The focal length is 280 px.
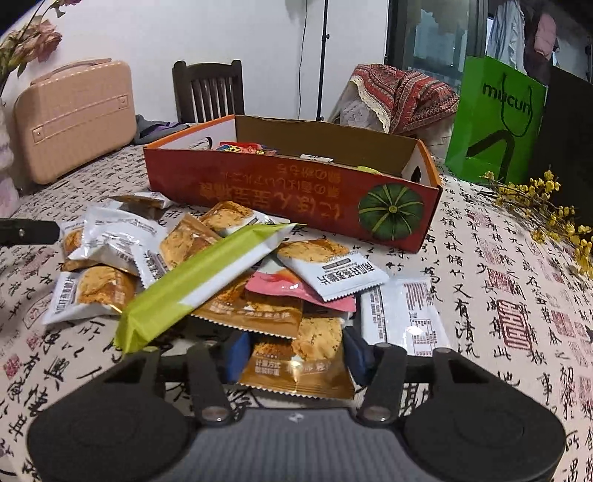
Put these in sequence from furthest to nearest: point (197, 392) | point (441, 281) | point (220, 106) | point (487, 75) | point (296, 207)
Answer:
1. point (220, 106)
2. point (487, 75)
3. point (296, 207)
4. point (441, 281)
5. point (197, 392)

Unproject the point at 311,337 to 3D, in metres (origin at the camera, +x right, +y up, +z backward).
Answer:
(0.007, -0.036, -0.138)

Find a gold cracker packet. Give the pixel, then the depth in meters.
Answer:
(297, 367), 0.127 meters

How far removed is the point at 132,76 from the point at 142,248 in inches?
32.35

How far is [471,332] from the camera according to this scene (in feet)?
0.584

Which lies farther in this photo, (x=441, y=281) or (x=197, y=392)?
(x=441, y=281)

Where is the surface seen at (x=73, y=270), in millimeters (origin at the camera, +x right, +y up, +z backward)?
(-212, -2, -199)

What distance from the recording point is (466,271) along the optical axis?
0.770ft

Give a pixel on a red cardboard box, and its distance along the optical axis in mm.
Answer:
(293, 193), 254 mm

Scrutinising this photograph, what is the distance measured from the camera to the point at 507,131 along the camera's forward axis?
372 millimetres

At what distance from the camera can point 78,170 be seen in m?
0.452

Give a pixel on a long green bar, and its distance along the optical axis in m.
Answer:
[208,282], 0.162 m

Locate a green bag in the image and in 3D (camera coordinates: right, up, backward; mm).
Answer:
(497, 119), at (382, 284, -365)

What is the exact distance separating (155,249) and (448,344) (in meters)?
0.228

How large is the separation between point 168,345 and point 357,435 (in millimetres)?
142

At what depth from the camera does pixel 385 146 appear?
1.297 ft

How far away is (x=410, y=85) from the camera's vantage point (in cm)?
85.1

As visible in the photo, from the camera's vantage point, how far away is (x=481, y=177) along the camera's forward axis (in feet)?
1.480

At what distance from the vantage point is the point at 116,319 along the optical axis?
0.170 meters

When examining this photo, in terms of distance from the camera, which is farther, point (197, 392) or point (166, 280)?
point (166, 280)

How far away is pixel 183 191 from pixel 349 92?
1061mm
